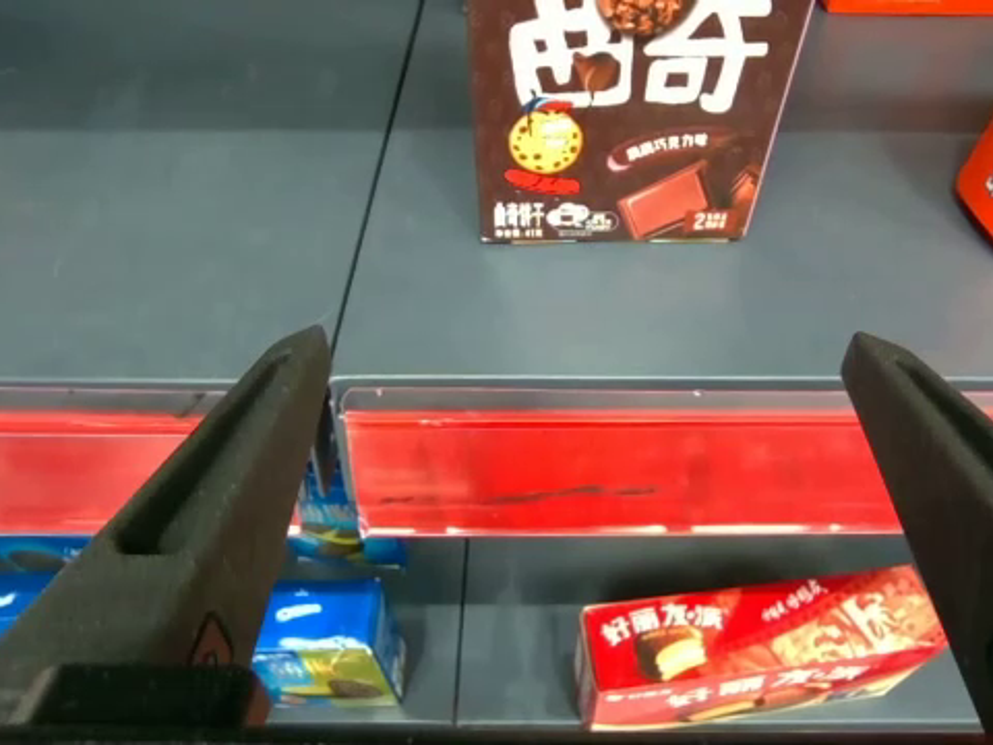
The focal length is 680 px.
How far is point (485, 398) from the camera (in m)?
0.194
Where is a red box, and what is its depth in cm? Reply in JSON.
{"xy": [696, 659], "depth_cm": 44.2}
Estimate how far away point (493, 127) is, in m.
0.198
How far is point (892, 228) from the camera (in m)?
0.239
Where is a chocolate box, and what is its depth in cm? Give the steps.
Location: (632, 90)
Endpoints: (476, 121), (776, 121)
Size in the image = 776 − 476 = 300 px
Physical size ≈ 8.8 cm
Distance from the camera = focal length × physical size ÷ size in the image = 680 × 8.8 ÷ 300 = 19.9 cm
